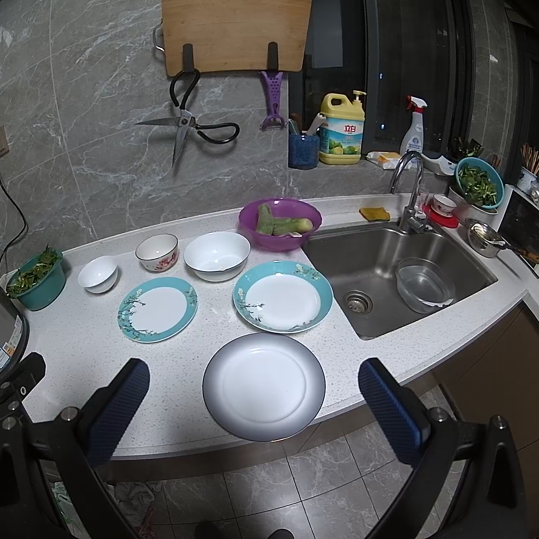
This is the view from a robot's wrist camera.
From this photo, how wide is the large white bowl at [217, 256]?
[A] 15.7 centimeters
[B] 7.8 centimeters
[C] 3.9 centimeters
A
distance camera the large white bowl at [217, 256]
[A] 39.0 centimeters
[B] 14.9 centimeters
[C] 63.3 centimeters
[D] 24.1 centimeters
C
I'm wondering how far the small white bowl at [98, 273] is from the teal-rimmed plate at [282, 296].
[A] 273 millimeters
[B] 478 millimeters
B
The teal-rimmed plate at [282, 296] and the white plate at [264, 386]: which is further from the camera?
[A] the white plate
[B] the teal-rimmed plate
B
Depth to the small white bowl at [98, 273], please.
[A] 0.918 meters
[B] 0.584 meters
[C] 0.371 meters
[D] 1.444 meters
B
